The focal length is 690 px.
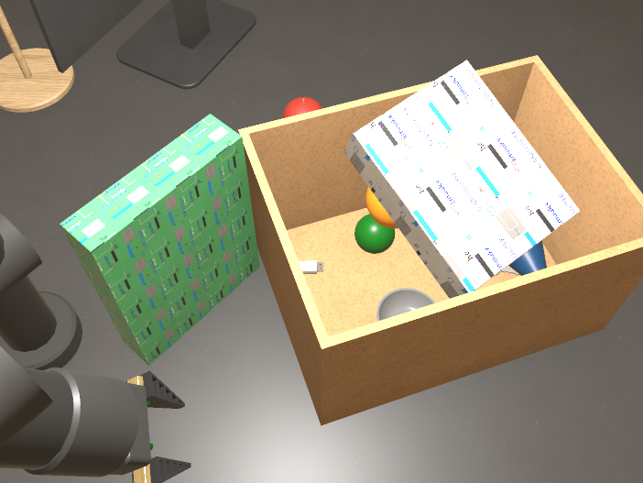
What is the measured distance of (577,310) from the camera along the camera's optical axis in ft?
2.68

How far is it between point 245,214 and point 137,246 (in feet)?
0.56

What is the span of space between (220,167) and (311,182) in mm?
207

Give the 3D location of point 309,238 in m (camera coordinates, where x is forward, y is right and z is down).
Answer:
(0.991, -0.018, -0.004)

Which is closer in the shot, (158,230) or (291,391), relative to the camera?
(158,230)

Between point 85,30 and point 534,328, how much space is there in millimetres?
736

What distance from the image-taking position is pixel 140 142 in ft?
3.60

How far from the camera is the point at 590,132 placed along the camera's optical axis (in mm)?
815

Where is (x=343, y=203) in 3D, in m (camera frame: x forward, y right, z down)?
(0.995, 0.032, -0.054)

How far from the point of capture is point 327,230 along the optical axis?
999 mm

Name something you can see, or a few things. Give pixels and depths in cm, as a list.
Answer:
- ball (373, 236): 93.5 cm
- monitor (157, 41): 121.4 cm
- box (169, 237): 75.0 cm

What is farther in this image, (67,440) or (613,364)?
(613,364)

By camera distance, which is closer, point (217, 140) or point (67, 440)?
point (67, 440)

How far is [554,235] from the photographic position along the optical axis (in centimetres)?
95.1

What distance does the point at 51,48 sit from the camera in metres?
0.95

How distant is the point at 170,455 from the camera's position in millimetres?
819

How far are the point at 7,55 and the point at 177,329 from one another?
0.63 m

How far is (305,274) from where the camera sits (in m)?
0.96
